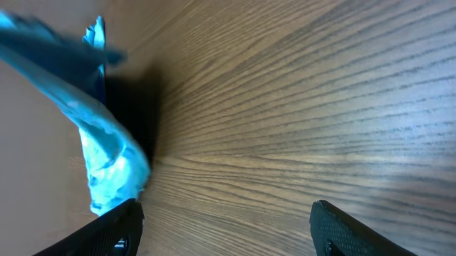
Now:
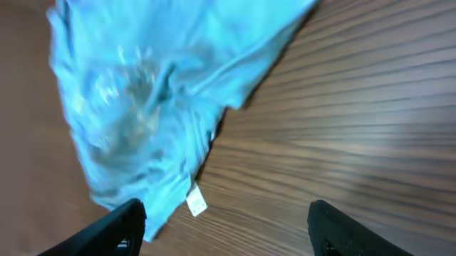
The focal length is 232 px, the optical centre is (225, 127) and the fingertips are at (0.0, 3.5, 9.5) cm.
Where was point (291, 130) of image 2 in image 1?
[265, 146]
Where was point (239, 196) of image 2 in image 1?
[228, 205]
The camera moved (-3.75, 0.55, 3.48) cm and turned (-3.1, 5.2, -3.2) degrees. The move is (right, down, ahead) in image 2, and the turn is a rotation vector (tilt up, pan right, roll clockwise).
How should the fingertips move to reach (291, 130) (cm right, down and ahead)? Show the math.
Match in image 1: (265, 146)
Lens distortion: small
Without the rotation = (265, 146) rotated by (3.1, -5.2, 3.2) degrees = (243, 135)
Parallax in x = 243 - 291 = -48 px
Pixels from centre = 243 - 225 = 18 px
Depth = (focal length × move right - pixels from centre × move ahead) / parallax = (232 × (-3.75) - 18 × 3.48) / (-48) = (-870 - 62.64) / (-48) = -932.64 / (-48) = 19.4 cm
Right of the camera = (x - centre x) × depth / focal length = (291 - 225) × 19.4 / 232 = 5.5 cm
Down from the camera = (y - centre y) × depth / focal length = (130 - 127) × 19.4 / 232 = 0.3 cm
From the fingertips = (right, down, depth) - fingertips = (5.5, 0.3, 19.4) - (0.0, 3.5, 9.5) = (5.5, -3.2, 9.9) cm
If I closed now, would that point be between the fingertips? no
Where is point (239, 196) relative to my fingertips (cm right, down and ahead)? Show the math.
Match in image 1: (228, 205)
Lens distortion: small
Without the rotation = (228, 205) rotated by (3.1, -5.2, 3.2) degrees = (203, 191)
Parallax in x = 203 - 239 = -36 px
Pixels from centre = 203 - 225 = -22 px
Depth = (focal length × move right - pixels from centre × move ahead) / parallax = (232 × (-3.75) - (-22) × 3.48) / (-36) = (-870 - (-76.56)) / (-36) = -793.44 / (-36) = 22.0 cm
Right of the camera = (x - centre x) × depth / focal length = (239 - 225) × 22.0 / 232 = 1.3 cm
Down from the camera = (y - centre y) × depth / focal length = (196 - 127) × 22.0 / 232 = 6.5 cm
From the fingertips = (right, down, depth) - fingertips = (1.3, 6.5, 22.0) - (0.0, 3.5, 9.5) = (1.3, 3.0, 12.5) cm
If I closed now, would that point be between the fingertips? no
